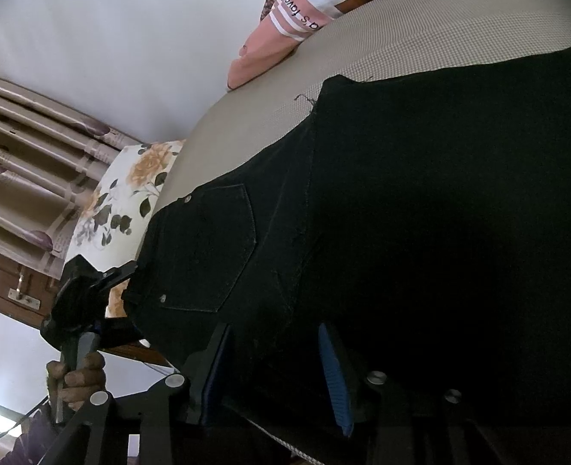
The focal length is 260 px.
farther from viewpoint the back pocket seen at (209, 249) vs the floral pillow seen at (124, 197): the floral pillow
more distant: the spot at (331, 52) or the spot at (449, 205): the spot at (331, 52)
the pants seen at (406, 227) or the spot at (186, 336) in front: the pants seen at (406, 227)
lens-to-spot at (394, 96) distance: 13 cm
